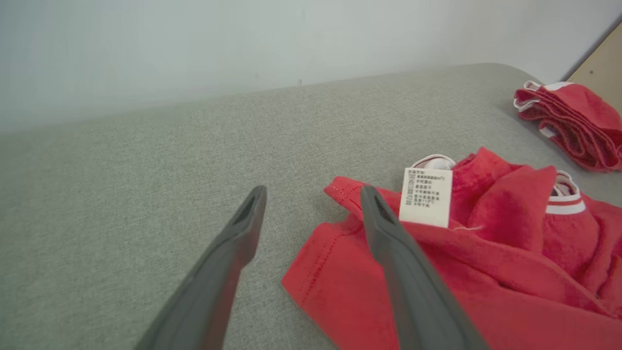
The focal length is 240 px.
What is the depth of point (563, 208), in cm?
17.8
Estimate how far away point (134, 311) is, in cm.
12.7
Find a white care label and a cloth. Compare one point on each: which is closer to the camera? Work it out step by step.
White care label: at (426, 187), depth ≈ 12.7 cm
Cloth: at (562, 113), depth ≈ 26.6 cm
Comparison: 12.7 < 26.6
Closer to the camera: white care label
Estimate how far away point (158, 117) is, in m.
0.240
